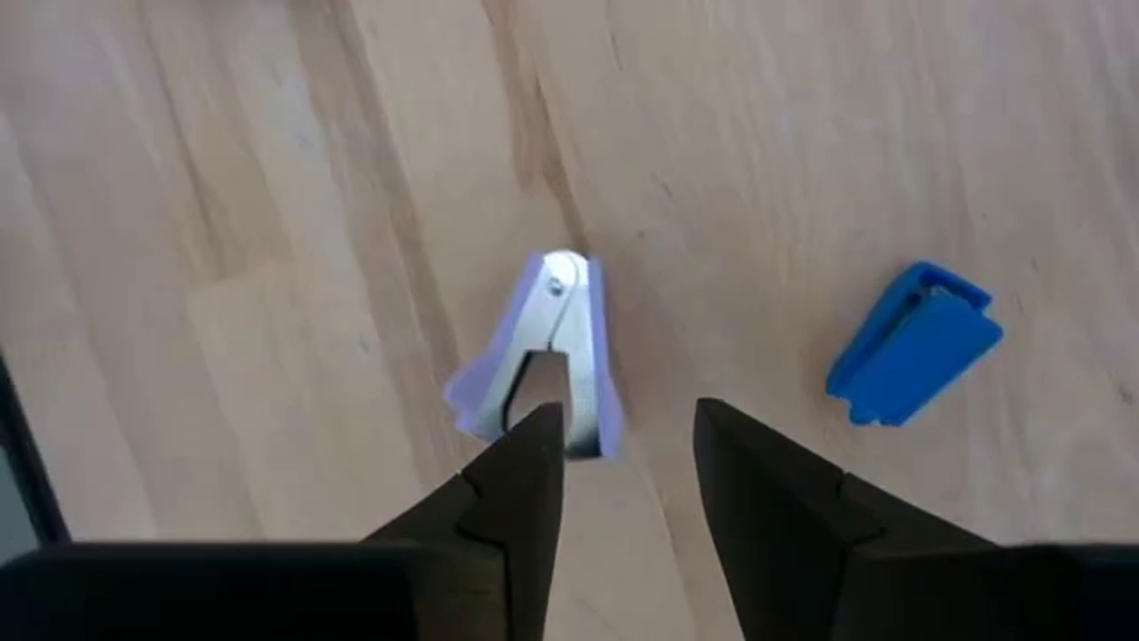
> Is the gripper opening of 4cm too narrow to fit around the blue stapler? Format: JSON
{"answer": false}
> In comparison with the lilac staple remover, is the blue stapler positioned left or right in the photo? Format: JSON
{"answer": "right"}
